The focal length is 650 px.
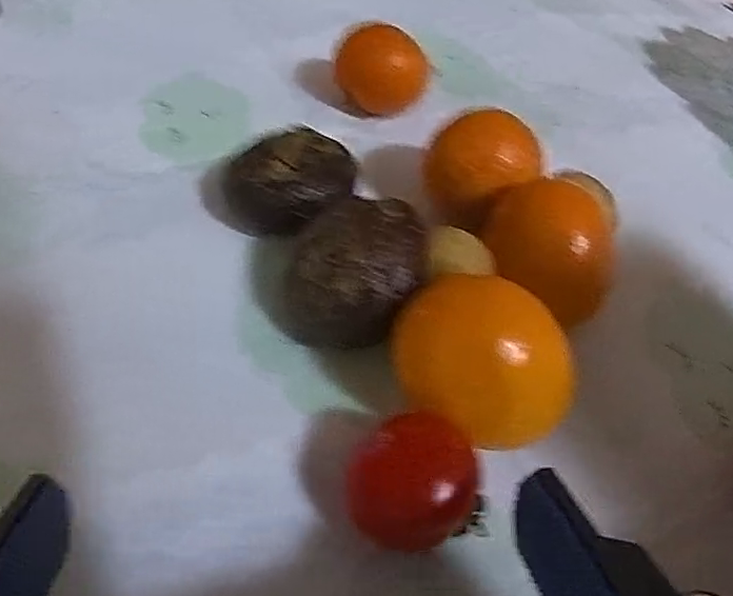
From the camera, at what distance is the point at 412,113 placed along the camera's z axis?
25.2cm

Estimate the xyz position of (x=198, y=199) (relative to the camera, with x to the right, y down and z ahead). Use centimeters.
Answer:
(-5.5, -3.2, 20.5)

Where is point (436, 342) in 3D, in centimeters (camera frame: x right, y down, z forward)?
(1.5, 0.9, 13.7)

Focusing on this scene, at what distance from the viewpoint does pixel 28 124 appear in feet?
0.744

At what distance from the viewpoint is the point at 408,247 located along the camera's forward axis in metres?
0.160

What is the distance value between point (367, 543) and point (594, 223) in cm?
10.3

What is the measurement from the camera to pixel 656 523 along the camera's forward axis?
0.479 ft

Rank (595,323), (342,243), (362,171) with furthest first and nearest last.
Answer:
(362,171) → (595,323) → (342,243)

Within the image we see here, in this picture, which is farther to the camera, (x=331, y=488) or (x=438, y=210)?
(x=438, y=210)

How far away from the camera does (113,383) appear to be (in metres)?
0.155

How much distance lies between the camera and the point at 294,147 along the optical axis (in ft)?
0.624

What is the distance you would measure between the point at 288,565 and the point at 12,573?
6.5 centimetres

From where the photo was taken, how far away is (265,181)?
18.4 centimetres

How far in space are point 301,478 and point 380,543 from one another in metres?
0.027

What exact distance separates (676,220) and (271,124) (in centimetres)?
15.9

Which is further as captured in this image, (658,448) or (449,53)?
(449,53)

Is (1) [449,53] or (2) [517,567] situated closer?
(2) [517,567]

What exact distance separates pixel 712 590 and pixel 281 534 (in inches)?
4.28

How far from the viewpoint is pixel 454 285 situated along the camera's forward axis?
14.4 cm

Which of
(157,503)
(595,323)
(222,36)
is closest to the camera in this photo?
(157,503)

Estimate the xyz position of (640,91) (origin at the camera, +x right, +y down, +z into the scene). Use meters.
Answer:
(0.141, -0.104, 0.297)

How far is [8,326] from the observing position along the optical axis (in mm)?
162

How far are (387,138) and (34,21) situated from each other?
211 millimetres
